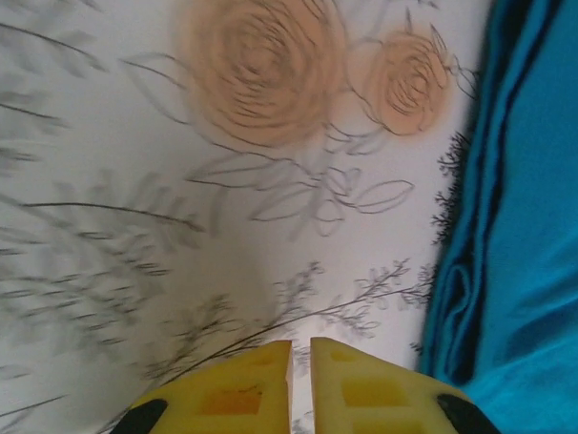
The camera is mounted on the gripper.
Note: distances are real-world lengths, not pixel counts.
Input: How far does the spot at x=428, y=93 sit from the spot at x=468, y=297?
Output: 2.5 inches
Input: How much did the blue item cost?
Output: Can't tell from the photo
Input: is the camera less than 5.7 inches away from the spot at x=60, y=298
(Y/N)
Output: Y
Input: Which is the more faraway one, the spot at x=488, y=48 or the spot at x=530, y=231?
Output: the spot at x=530, y=231
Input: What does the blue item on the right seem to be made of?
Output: Soft fabric
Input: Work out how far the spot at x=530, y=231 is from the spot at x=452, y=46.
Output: 2.8 inches
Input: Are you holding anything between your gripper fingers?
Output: No, there is nothing between my gripper fingers.
